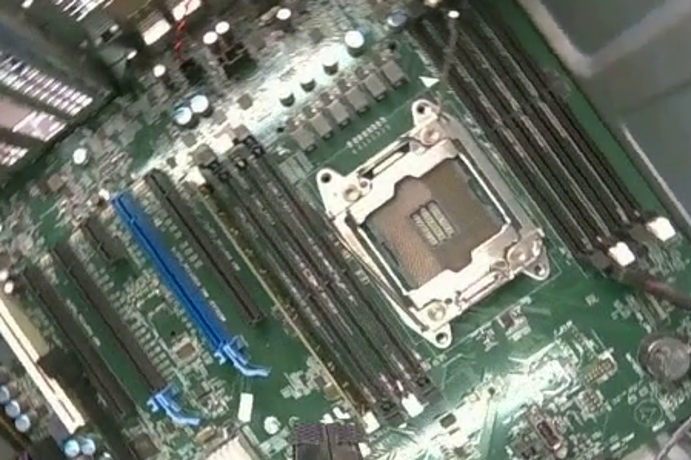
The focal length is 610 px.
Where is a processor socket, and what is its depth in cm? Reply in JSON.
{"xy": [427, 213], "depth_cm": 28.8}
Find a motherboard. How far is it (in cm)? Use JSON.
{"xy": [351, 205], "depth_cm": 28.8}
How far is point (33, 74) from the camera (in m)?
0.240
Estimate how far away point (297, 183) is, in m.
0.295
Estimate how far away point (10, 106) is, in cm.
25.0
